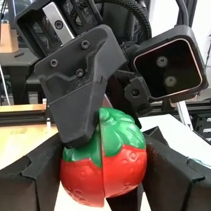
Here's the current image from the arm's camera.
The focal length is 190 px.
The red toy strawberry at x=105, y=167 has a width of 0.028 metres.
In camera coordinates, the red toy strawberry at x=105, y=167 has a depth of 0.077 metres.
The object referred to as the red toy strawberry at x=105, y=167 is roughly 0.044 metres long.
